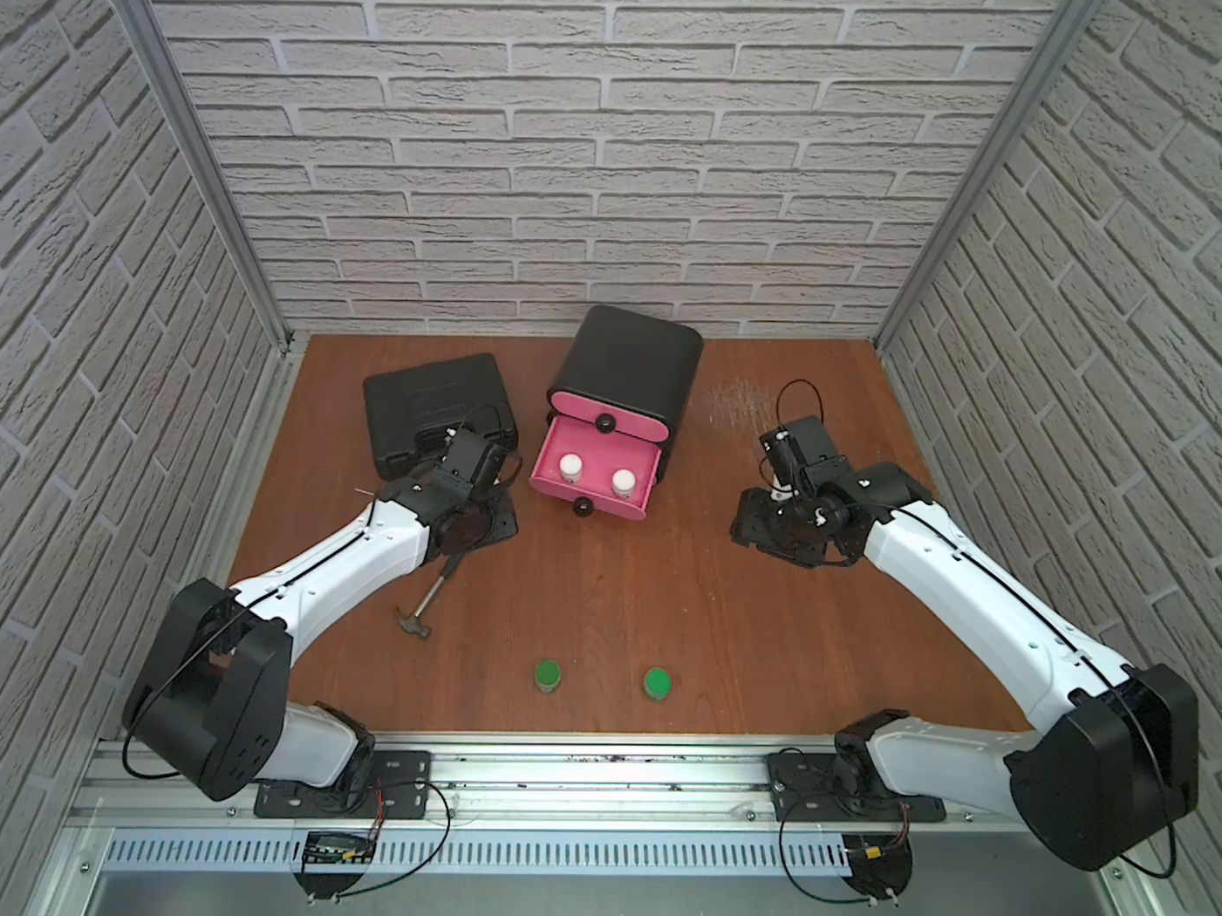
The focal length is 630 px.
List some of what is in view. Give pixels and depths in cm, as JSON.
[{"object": "black plastic tool case", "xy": [398, 406], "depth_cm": 105.6}]
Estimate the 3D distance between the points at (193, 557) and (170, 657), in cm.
61.5
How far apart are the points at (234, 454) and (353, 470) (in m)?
0.283
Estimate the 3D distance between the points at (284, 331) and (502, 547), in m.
0.641
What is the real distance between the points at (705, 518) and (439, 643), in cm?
43.9
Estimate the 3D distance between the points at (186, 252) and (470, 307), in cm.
47.8
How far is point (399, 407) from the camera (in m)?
1.055
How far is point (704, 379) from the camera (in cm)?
104.6
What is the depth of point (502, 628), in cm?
87.5
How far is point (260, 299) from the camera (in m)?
1.161
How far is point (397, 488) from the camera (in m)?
0.634
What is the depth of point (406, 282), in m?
1.171
